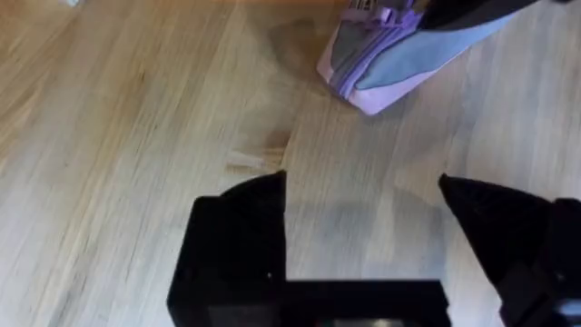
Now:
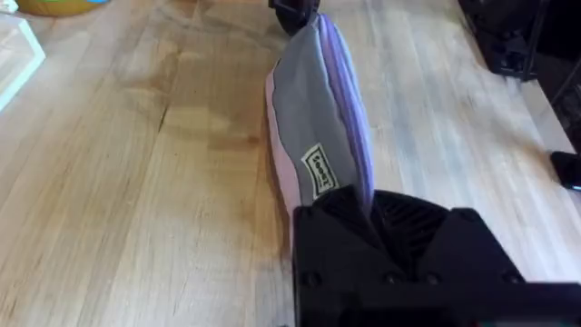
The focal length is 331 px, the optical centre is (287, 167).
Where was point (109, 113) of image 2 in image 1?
out of view
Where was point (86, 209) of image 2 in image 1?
[188, 26]
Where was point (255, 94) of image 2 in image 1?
out of view
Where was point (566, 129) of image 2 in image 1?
out of view
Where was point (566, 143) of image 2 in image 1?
out of view
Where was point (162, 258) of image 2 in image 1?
[238, 75]
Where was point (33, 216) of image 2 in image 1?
[151, 24]
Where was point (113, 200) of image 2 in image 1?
[208, 23]
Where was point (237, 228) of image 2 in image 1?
[299, 66]
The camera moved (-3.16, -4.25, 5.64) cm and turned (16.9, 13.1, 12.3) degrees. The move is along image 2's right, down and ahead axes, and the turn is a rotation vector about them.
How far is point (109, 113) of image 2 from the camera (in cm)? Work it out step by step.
Same point in image 1: out of view, so can't triangulate
Depth by eye ≈ 29.1 cm
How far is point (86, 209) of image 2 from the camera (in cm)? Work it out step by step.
Same point in image 1: (188, 26)
Lens distortion: small
With the camera's turn undone = (188, 26) rotated by (-16.9, -13.1, -12.3) degrees = (89, 155)
Shift in y = 155 − 209 = -54 px
Pixels from centre = 155 − 167 = -12 px
Depth = (focal length × move down − pixels from centre × move ahead) ÷ shift = (331 × (-4.25) − (-12) × 5.64) ÷ (-54) = (-1406.75 − (-67.68)) ÷ (-54) = -1339.07 ÷ (-54) = 24.8 cm
